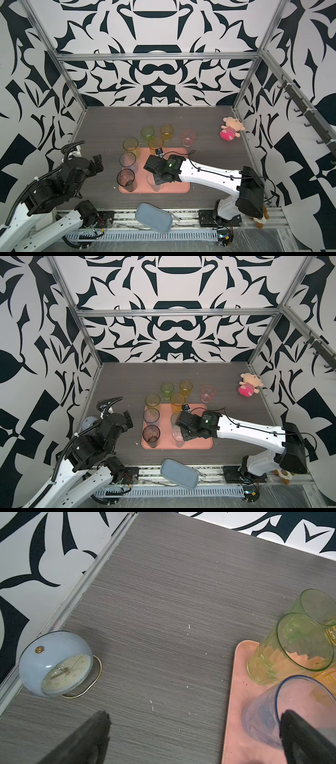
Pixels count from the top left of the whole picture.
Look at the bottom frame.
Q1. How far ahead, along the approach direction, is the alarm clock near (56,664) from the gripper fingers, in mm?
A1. roughly 132 millimeters

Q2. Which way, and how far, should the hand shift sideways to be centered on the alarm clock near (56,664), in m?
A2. 0.183 meters to the left

